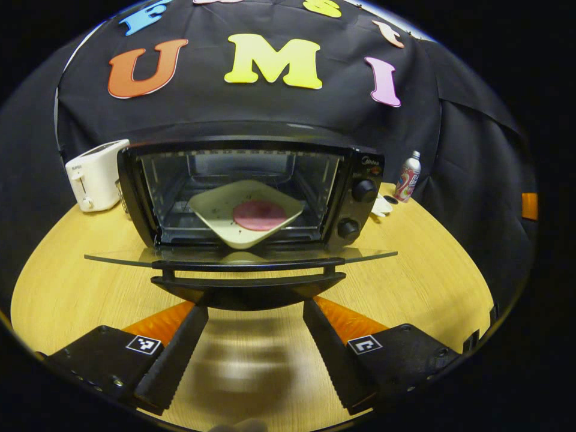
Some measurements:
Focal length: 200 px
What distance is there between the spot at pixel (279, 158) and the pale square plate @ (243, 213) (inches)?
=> 8.3
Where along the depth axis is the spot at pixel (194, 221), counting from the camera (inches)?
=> 10.2
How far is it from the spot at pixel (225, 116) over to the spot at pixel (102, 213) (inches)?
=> 18.9
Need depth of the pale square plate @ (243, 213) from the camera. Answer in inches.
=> 10.4
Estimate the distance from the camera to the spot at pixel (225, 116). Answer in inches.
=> 20.0
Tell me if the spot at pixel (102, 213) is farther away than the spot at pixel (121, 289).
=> Yes.
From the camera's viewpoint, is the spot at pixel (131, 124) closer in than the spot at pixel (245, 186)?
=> No.
